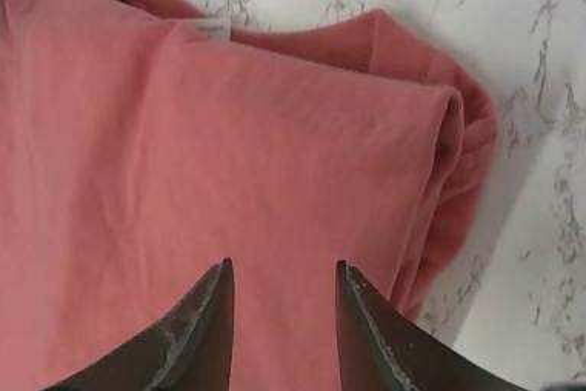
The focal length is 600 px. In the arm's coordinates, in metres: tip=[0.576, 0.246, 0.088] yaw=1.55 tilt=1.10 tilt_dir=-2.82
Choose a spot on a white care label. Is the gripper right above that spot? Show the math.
White care label: at (220, 26)
Spot straight below the gripper: (399, 279)
Gap right in the picture ≈ -0.076 m
Gap up in the picture ≈ 0.107 m
Picture right, in the arm's axes = (cos(yaw), sin(yaw)) = (cos(1.55), sin(1.55)) = (0.021, 1.000)
Picture up, in the arm's axes = (-sin(yaw), cos(yaw)) = (-1.000, 0.021)
Move = gap right × picture right + gap up × picture up = -0.076 × (0.021, 1.000) + 0.107 × (-1.000, 0.021) = (-0.109, -0.074) m
Target = tip + move = (0.576, 0.246) + (-0.109, -0.074) = (0.467, 0.172) m
Distance to move = √((-0.109)² + (-0.074)²) = 0.132 m
Lined up (within 0.02 m)? 0.132 ≥ 0.02, so no
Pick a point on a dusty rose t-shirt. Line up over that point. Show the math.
Dusty rose t-shirt: at (156, 150)
Spot straight below the gripper: (399, 279)
Gap right in the picture ≈ -0.083 m
Gap up in the picture ≈ 0.049 m
Picture right, in the arm's axes = (cos(yaw), sin(yaw)) = (cos(1.55), sin(1.55)) = (0.021, 1.000)
Picture up, in the arm's axes = (-sin(yaw), cos(yaw)) = (-1.000, 0.021)
Move = gap right × picture right + gap up × picture up = -0.083 × (0.021, 1.000) + 0.049 × (-1.000, 0.021) = (-0.051, -0.082) m
Target = tip + move = (0.576, 0.246) + (-0.051, -0.082) = (0.525, 0.164) m
Distance to move = √((-0.051)² + (-0.082)²) = 0.097 m
Already lined up (within 0.02 m)? 0.097 ≥ 0.02, so no
